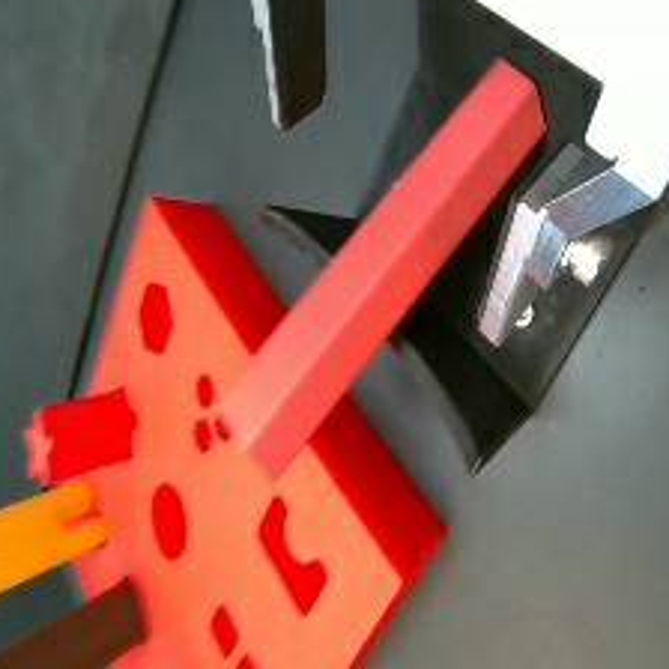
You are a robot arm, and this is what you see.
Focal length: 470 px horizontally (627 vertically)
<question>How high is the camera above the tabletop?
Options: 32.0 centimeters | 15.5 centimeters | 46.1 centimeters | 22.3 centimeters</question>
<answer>22.3 centimeters</answer>
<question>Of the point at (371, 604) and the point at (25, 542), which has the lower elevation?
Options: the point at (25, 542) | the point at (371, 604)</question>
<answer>the point at (371, 604)</answer>
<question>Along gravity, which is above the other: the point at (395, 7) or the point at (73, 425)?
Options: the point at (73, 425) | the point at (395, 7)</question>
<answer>the point at (73, 425)</answer>
